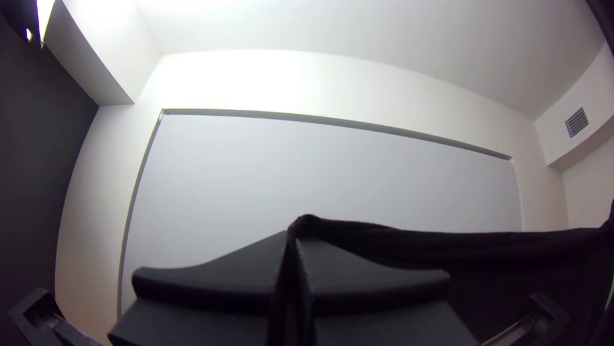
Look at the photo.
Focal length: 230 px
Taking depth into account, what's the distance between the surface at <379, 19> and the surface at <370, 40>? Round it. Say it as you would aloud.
Twelve centimetres
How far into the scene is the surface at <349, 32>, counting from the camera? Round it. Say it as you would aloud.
Eighty-eight centimetres
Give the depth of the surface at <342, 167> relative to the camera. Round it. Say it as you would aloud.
Eighty-four centimetres
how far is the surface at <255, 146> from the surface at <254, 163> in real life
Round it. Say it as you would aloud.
Seven centimetres
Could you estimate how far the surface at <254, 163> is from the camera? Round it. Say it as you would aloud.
Eighty-three centimetres
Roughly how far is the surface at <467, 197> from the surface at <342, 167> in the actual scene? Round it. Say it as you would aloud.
Fifty-eight centimetres
